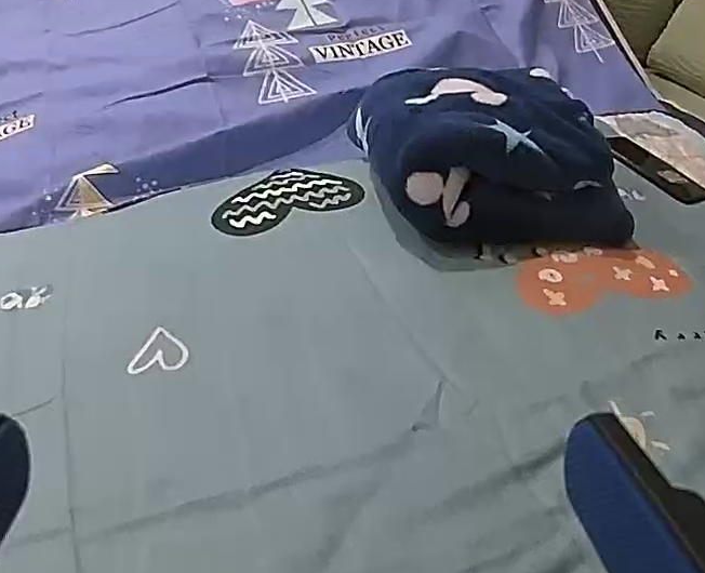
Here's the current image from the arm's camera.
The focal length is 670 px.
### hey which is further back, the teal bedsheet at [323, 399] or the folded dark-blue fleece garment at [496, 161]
folded dark-blue fleece garment

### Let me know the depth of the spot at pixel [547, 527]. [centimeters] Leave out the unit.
30.5

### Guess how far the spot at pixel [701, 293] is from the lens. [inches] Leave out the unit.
18.3

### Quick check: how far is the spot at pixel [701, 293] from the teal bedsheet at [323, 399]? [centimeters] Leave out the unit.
30.2

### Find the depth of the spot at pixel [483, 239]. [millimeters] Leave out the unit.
521

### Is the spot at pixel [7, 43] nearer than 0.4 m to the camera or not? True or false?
False.

